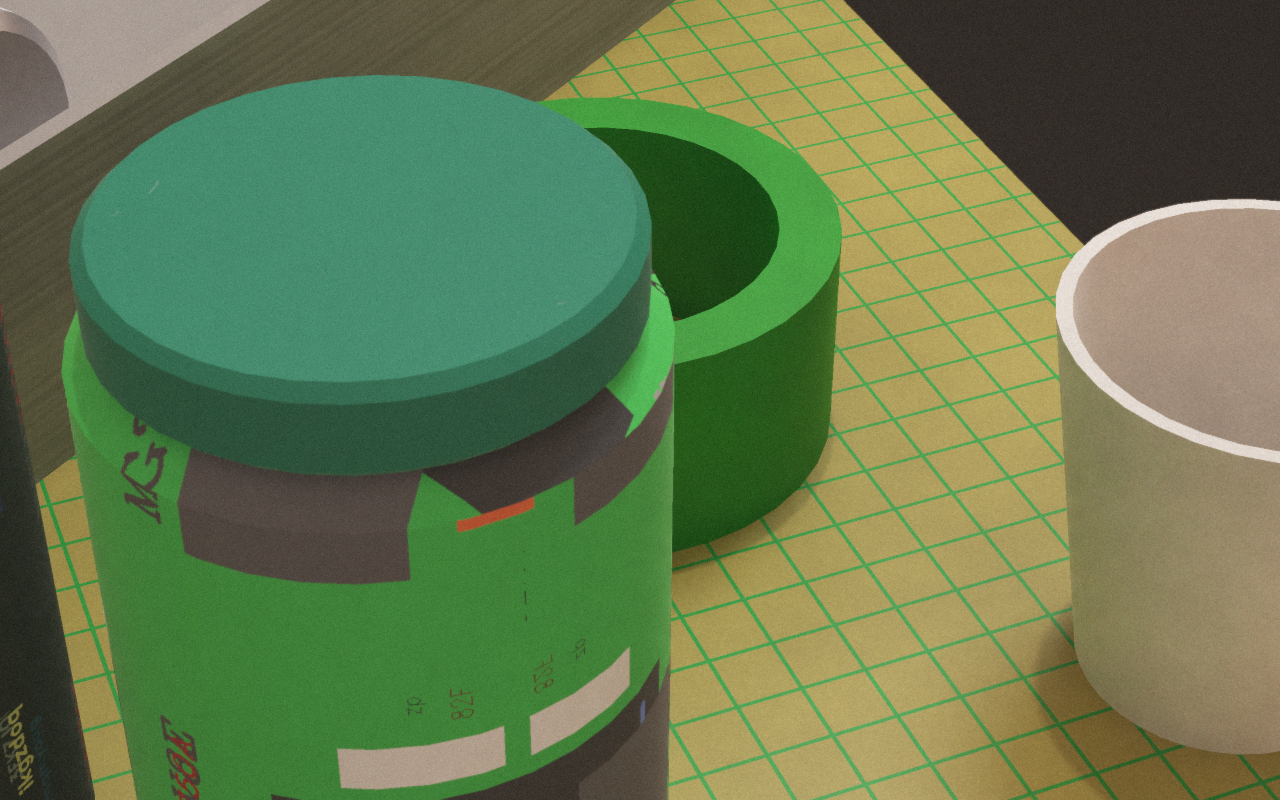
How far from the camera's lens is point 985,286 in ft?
1.90

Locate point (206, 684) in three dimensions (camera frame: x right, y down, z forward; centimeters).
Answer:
(-5.9, 3.9, 33.6)

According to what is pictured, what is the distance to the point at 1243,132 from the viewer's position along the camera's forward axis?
3.488 feet

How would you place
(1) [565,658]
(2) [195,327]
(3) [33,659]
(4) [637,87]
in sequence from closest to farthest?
(2) [195,327], (1) [565,658], (3) [33,659], (4) [637,87]

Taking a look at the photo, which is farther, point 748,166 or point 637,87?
point 637,87

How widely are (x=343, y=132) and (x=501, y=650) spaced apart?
0.255 ft

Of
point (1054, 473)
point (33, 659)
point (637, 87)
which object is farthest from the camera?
point (637, 87)

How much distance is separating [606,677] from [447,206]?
0.231ft

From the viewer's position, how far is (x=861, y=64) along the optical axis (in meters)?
0.66

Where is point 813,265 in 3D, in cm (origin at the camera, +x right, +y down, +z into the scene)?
(3.5, -2.7, 50.0)

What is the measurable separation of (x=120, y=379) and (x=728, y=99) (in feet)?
1.14

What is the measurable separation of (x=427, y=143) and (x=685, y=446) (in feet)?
0.50

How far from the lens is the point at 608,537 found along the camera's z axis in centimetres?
33.4

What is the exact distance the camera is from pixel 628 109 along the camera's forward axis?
54.8 centimetres

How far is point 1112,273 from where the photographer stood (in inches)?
17.96

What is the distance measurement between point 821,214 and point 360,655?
0.22m

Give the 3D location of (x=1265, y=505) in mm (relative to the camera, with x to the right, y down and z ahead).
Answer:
(104, 17, 410)

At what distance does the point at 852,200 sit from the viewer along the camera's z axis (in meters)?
0.61

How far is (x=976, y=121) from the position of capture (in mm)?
1294

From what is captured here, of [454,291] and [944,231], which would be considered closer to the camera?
[454,291]

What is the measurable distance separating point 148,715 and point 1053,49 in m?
0.92

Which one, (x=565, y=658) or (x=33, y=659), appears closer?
(x=565, y=658)

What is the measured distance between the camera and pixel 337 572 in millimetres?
316
